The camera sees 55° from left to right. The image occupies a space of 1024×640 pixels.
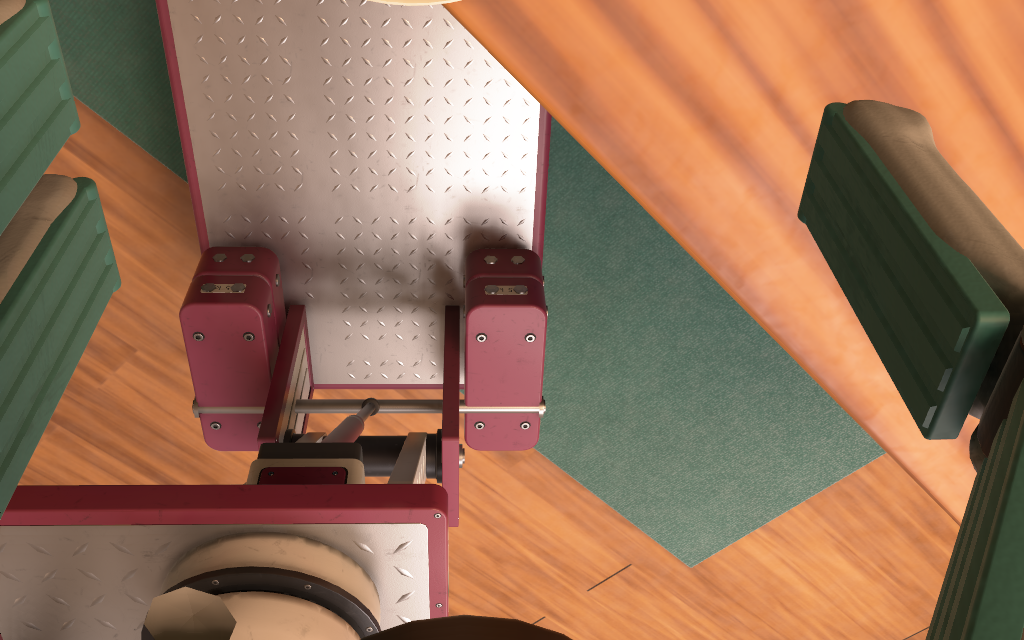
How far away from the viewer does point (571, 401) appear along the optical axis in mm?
2030

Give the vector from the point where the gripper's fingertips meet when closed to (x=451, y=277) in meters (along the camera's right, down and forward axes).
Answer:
(-0.089, -0.050, 1.440)

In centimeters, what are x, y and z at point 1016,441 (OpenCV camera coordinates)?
(4.4, 1.1, 8.5)

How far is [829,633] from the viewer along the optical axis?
256.4 centimetres

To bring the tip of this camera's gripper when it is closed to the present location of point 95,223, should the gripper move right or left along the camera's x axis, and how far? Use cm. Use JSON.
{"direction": "left", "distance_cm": 5.0}

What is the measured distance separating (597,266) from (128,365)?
3.111 ft

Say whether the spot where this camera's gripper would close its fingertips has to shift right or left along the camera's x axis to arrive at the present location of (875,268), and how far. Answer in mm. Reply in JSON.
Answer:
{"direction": "right", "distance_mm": 51}

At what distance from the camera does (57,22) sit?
1527 millimetres

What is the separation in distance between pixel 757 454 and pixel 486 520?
0.628 meters

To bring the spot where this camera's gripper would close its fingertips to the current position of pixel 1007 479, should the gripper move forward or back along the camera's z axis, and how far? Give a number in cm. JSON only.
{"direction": "back", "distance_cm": 5.0}

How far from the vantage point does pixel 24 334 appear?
0.115 metres

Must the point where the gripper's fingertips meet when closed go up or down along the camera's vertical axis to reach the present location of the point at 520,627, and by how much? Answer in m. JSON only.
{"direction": "down", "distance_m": 0.027}

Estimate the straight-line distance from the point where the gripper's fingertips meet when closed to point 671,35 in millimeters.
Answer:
534

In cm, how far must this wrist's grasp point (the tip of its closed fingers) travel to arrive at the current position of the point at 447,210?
137.8

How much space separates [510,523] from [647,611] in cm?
48.5

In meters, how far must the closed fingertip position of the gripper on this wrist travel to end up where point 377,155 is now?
1.340

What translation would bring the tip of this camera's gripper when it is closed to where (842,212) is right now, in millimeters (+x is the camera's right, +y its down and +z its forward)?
(51, 4, -3)

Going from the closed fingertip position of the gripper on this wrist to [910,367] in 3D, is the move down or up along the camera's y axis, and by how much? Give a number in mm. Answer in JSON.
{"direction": "down", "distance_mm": 23}

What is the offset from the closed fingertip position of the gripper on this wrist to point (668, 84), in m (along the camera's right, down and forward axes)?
(0.110, -0.137, 0.516)

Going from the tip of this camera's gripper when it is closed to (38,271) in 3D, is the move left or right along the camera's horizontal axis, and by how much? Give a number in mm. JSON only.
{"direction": "left", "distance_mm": 51}
